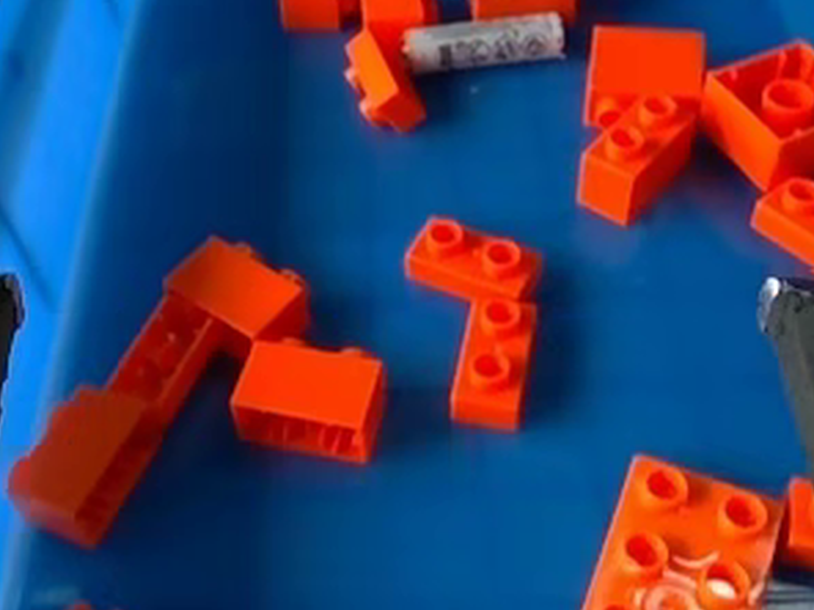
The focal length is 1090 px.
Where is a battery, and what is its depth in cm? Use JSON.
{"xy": [485, 45], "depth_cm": 29.8}
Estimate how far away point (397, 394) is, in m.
0.236
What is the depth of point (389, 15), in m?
0.304
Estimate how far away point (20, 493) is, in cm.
21.5
